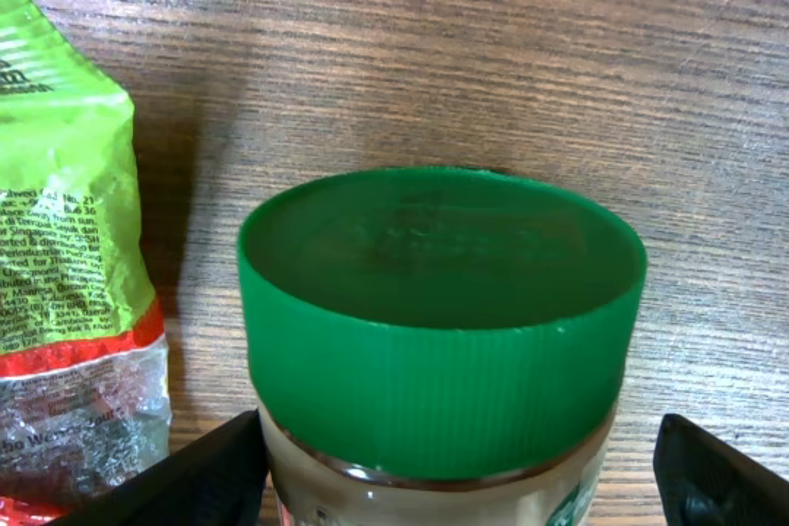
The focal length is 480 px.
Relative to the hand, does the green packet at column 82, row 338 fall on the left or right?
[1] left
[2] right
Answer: [1]
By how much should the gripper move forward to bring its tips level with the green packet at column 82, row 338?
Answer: 1.6 centimetres
